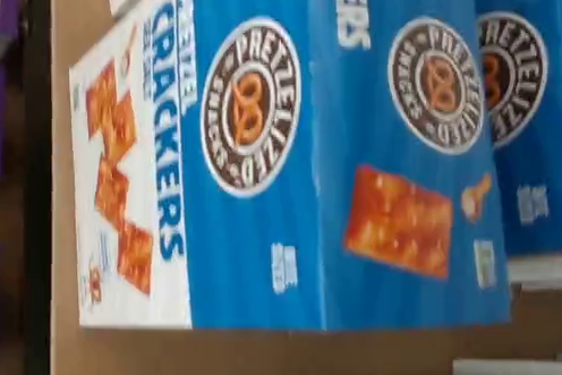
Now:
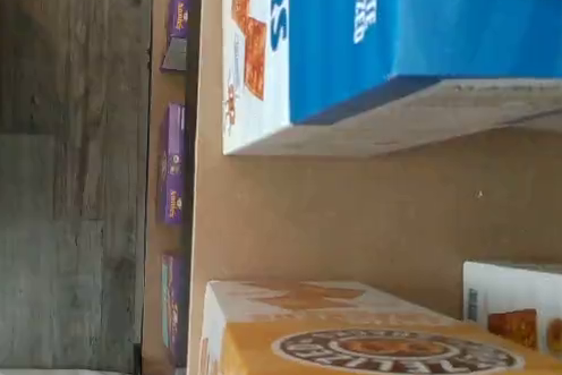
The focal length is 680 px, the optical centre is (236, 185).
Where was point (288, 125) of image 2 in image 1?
[188, 328]
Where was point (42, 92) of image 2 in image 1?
out of view
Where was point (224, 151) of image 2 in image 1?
[82, 323]
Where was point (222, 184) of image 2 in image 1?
[80, 355]
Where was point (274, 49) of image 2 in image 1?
[166, 260]
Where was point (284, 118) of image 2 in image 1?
[184, 322]
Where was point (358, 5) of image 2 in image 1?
[275, 264]
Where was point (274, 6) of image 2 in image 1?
[164, 225]
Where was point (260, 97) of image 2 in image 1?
[144, 293]
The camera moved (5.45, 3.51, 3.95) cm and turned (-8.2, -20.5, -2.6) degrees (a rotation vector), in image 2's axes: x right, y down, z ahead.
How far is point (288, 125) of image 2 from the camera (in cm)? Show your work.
In image 1: (188, 328)
Lens distortion: small
Without the rotation = (188, 328) rotated by (8.2, 20.5, 2.6) degrees = (431, 235)
Shift in x = 431 - 288 = 143 px
Pixels from centre = 431 - 236 = 195 px
Depth = (focal length × move right - pixels from centre × move ahead) / shift = (680 × 5.45 - 195 × 3.95) / 143 = (3706 - 770.25) / 143 = 2935.75 / 143 = 20.5 cm
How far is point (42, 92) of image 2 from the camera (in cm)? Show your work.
In image 1: out of view, so can't triangulate
Depth ≈ 103.2 cm
